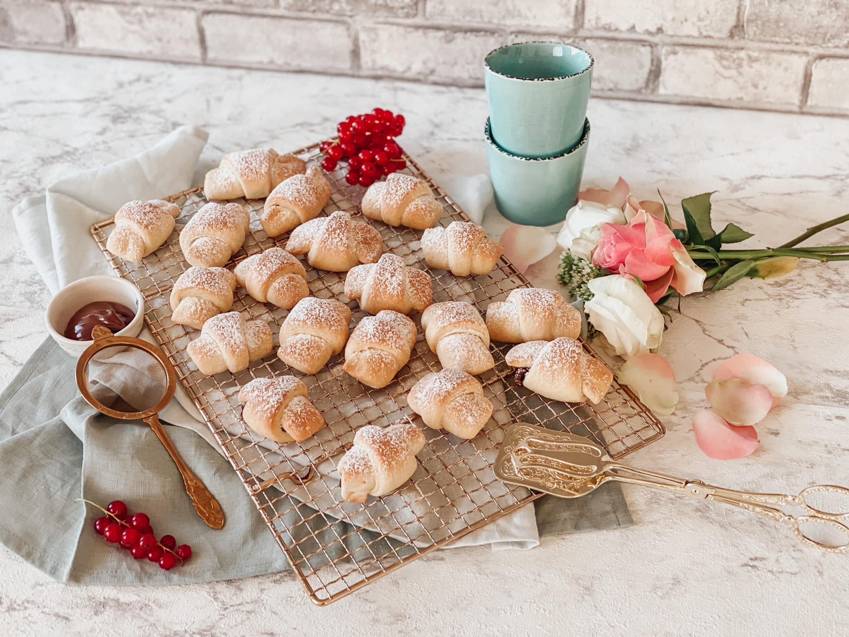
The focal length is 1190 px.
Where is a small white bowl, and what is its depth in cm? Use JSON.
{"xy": [87, 296], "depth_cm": 92.1}
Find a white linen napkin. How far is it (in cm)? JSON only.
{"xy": [156, 181], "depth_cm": 105.5}
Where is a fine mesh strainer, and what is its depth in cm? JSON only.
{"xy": [138, 398], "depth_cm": 87.8}
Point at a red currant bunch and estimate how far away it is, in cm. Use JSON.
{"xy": [138, 536], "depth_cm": 80.3}
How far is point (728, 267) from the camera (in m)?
0.952
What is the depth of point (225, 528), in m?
0.820
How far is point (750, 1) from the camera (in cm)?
108.8
